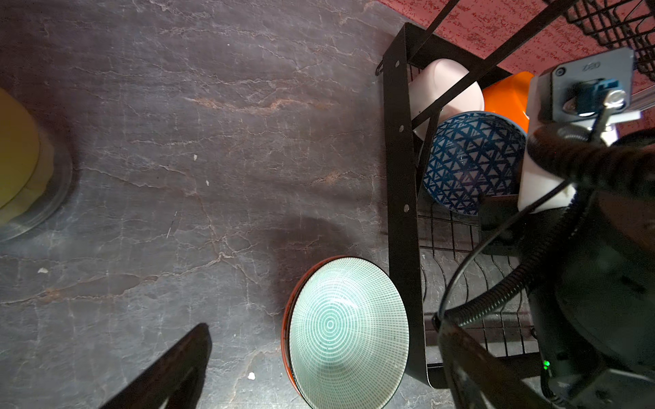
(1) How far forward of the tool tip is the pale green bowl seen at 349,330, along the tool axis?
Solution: The pale green bowl seen at 349,330: 4 inches.
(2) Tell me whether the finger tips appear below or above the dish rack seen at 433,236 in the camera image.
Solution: The finger tips appear below the dish rack seen at 433,236 in the camera image.
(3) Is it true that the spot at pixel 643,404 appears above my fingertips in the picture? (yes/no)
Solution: No.
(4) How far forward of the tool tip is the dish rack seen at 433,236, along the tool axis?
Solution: The dish rack seen at 433,236: 8 inches.
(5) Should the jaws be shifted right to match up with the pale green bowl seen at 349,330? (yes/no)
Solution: yes
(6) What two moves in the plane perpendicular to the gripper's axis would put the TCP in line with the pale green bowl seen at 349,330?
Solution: Shift 1 inch to the right and 5 inches down.
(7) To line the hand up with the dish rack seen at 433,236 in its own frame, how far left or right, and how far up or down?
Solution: To line the gripper up with the dish rack seen at 433,236 in its own frame, it should move 6 inches to the right and 4 inches down.
